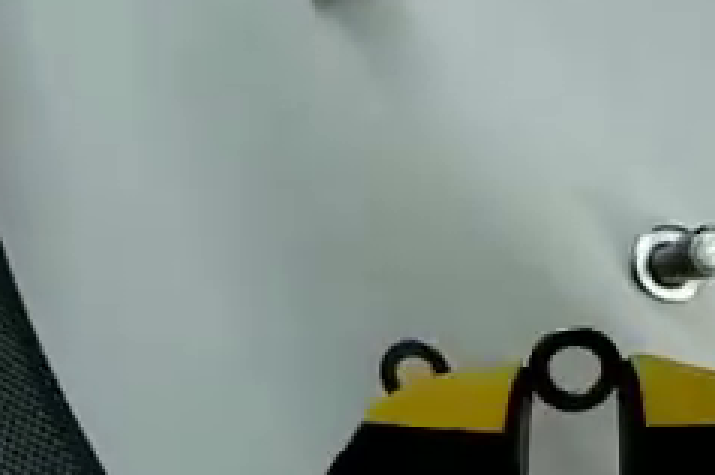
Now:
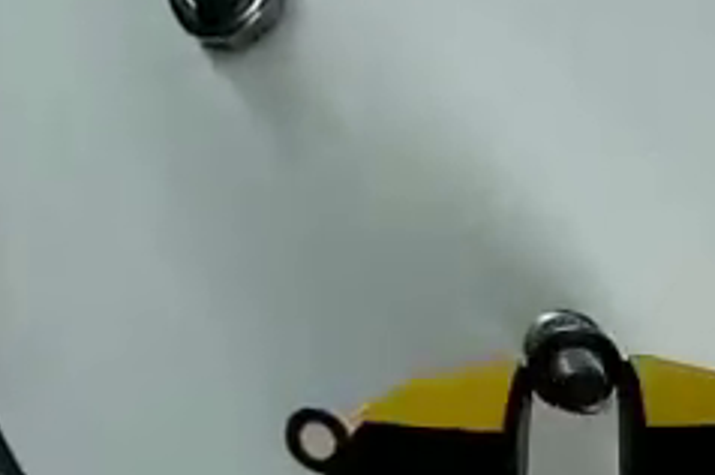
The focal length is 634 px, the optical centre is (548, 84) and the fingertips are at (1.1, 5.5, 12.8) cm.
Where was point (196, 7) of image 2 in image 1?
out of view
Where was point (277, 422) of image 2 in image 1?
[369, 358]
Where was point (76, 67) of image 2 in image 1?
[166, 19]
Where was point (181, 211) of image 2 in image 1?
[276, 152]
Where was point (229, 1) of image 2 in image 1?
out of view
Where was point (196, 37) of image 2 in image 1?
out of view
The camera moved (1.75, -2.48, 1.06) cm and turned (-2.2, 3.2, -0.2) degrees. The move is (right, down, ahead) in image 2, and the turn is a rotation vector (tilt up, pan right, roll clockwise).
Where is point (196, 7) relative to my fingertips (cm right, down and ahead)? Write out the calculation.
Match in image 1: out of view, so can't triangulate
Depth ≈ 16.7 cm
Right of the camera ≈ -10.5 cm
Down from the camera ≈ -2.3 cm
From the fingertips = (right, down, depth) - fingertips = (-10.5, -2.3, 16.7) - (1.1, 5.5, 12.8) = (-11.6, -7.8, 3.9) cm
Would closing now pinch that exact spot? no
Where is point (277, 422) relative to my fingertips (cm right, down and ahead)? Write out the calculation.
Match in image 1: (369, 358)
Lens distortion: too large to triangulate
Depth ≈ 14.9 cm
Right of the camera ≈ -7.7 cm
Down from the camera ≈ 9.6 cm
From the fingertips = (right, down, depth) - fingertips = (-7.7, 9.6, 14.9) - (1.1, 5.5, 12.8) = (-8.8, 4.1, 2.1) cm
Would closing now pinch that exact spot? no
